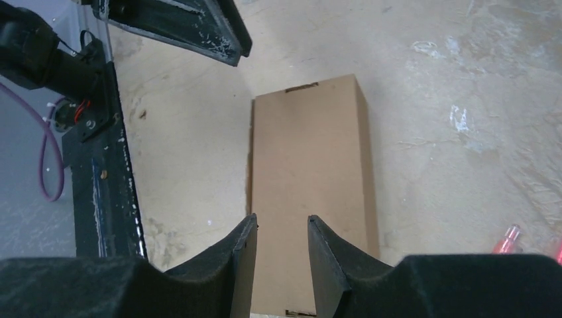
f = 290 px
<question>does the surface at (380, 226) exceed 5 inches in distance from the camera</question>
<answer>Yes.</answer>
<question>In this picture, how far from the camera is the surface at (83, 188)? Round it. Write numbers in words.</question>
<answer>Sixteen inches.</answer>
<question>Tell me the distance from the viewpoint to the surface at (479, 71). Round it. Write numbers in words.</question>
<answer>Nine inches.</answer>
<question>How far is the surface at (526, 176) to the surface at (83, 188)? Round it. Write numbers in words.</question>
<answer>Twenty inches.</answer>
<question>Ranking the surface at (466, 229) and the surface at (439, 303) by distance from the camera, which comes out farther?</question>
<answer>The surface at (466, 229).</answer>
